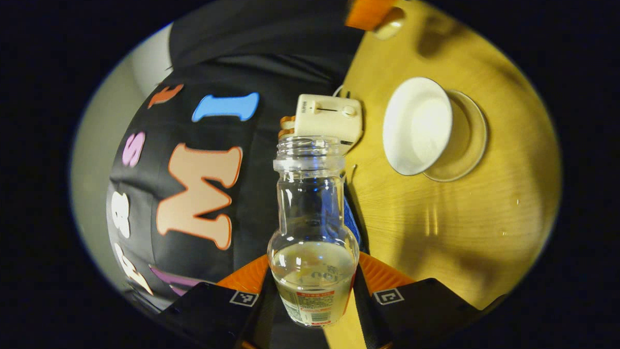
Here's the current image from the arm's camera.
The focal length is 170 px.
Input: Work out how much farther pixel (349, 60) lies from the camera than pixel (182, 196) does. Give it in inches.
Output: 3.6 inches
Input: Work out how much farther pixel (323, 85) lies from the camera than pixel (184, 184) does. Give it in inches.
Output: 5.3 inches
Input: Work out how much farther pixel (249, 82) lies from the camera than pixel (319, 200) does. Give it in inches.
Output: 18.0 inches
